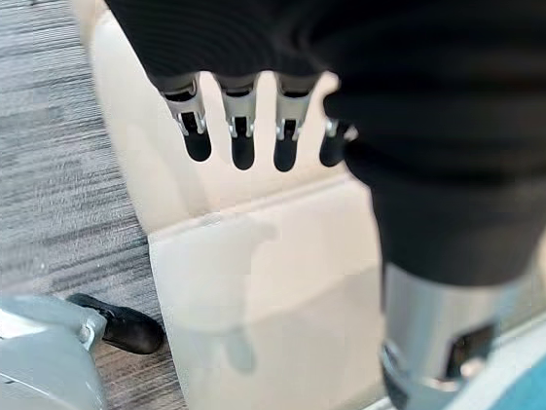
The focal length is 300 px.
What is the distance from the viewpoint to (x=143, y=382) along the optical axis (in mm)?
561

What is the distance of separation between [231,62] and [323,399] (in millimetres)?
240

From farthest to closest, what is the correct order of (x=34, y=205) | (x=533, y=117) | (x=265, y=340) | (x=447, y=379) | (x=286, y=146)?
(x=34, y=205), (x=265, y=340), (x=286, y=146), (x=447, y=379), (x=533, y=117)

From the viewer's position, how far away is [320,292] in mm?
230

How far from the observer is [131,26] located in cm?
7.0

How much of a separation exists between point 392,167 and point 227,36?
4.5cm

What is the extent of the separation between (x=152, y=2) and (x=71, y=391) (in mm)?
300

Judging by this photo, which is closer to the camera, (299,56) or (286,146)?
(299,56)

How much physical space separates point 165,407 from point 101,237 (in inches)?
13.20

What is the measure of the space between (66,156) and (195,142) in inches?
20.88

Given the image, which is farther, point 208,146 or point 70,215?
point 70,215

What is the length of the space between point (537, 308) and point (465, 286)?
331mm

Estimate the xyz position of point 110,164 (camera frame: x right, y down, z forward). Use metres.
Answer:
(-0.297, -0.074, 0.581)

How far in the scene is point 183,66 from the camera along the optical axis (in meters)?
0.082

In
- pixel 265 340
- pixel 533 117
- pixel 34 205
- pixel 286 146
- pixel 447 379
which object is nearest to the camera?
pixel 533 117

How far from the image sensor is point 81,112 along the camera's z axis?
58.2 centimetres

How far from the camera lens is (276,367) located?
220 mm

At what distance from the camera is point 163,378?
1.867 ft

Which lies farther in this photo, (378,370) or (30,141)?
(30,141)

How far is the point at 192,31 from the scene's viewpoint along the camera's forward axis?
6.8cm

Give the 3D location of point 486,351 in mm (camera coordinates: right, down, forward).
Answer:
(48, 33, 65)

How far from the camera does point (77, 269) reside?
0.554m

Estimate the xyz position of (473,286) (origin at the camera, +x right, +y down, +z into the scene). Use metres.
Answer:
(0.037, 0.015, 0.055)
